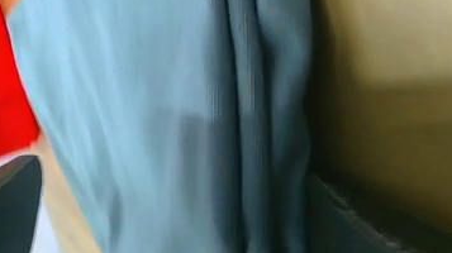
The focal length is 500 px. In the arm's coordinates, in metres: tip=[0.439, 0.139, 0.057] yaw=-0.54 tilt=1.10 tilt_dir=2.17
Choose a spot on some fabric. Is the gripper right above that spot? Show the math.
Fabric: at (161, 24)
Going straight down, the gripper lands at: (180, 155)
Error right in the picture ≈ -0.021 m
Error up in the picture ≈ 0.035 m
Picture right, in the arm's axes = (cos(yaw), sin(yaw)) = (cos(-0.54), sin(-0.54)) = (0.858, -0.514)
Picture up, in the arm's axes = (-sin(yaw), cos(yaw)) = (0.514, 0.858)
Move = error right · picture right + error up · picture up = -0.021 · (0.858, -0.514) + 0.035 · (0.514, 0.858) = (0.000, 0.041) m
Goal = tip + move = (0.439, 0.139) + (0.000, 0.041) = (0.439, 0.180) m
Distance to move = √(0.000² + 0.041²) = 0.041 m
Lined up (within 0.02 m)? 0.041 ≥ 0.02, so no
